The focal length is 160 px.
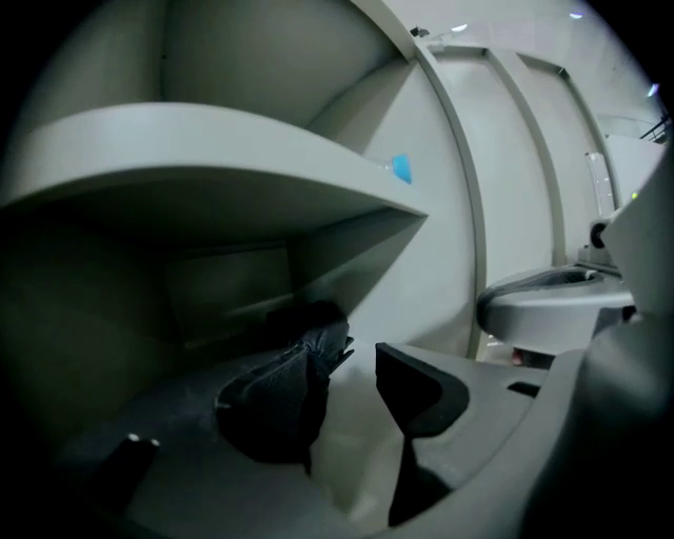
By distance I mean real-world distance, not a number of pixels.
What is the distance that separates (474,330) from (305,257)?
0.322m

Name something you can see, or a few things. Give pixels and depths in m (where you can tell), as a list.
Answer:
- umbrella (311, 326)
- shelf (211, 168): 0.031 m

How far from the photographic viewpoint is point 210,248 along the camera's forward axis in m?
0.291

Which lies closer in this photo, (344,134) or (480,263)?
(480,263)

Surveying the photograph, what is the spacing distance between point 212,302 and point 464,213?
17.87 inches

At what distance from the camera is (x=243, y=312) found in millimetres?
341

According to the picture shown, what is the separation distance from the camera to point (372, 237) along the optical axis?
219mm

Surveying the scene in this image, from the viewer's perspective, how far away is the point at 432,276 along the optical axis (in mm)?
167

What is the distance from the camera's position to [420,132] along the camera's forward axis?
13.8 cm

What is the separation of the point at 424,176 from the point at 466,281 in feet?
0.403

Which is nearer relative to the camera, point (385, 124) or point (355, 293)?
point (385, 124)

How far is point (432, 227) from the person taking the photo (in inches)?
6.22

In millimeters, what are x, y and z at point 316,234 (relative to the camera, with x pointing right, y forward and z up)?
(-42, 311, 69)

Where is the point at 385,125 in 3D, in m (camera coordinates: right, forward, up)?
(0.064, 0.165, 0.191)

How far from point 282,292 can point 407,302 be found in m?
0.319

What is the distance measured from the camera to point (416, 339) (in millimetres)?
190

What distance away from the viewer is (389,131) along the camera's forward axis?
0.164 m

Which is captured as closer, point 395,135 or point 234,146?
point 234,146
